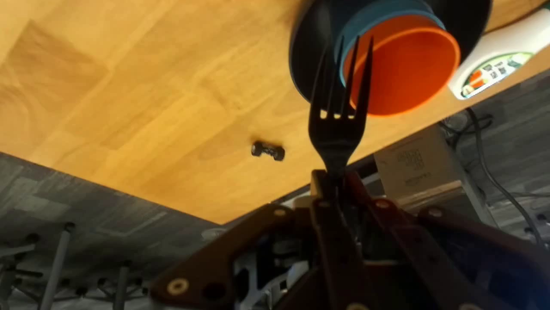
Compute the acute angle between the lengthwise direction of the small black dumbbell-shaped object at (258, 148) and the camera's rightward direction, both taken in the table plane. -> 25°
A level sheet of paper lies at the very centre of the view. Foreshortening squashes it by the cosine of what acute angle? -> 55°
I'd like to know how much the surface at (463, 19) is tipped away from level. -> 65°
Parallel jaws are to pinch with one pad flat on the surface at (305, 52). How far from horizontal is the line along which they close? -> 30°
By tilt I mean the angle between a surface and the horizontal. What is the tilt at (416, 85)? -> 79°
